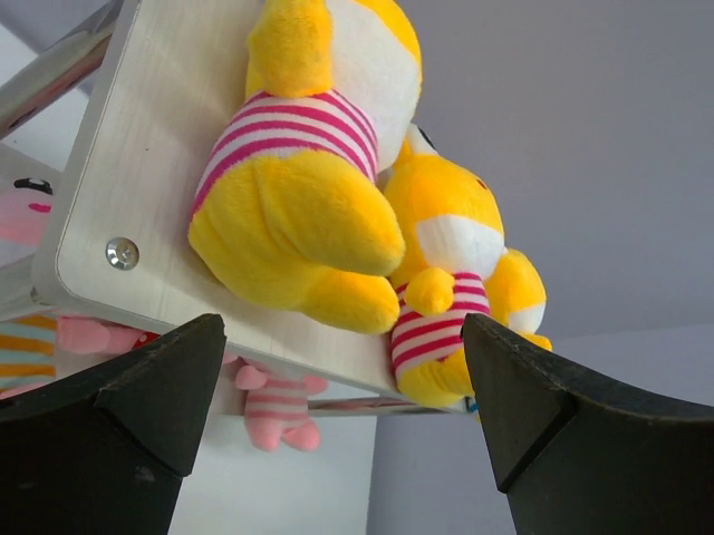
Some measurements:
Query: You're trying to reach the striped pink toy seen at <276, 417>. Move left or right?
Result: left
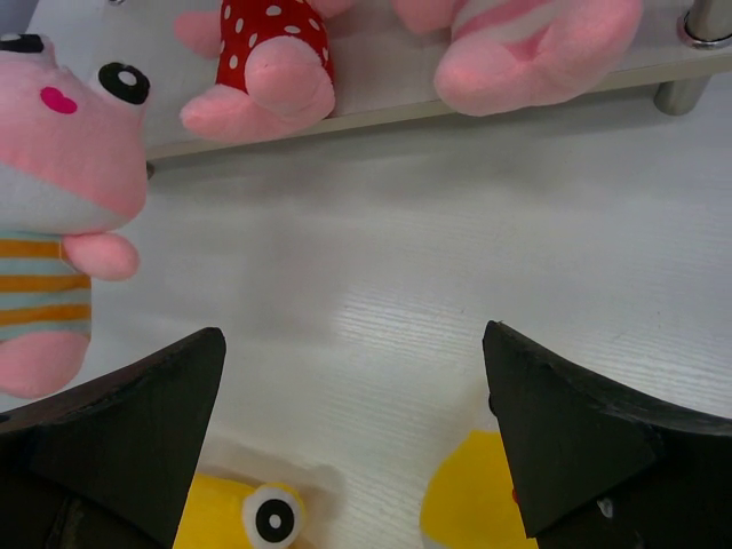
Query: You're trying to reach the striped pink toy seen at <519, 54>. Move left or right?
Result: right
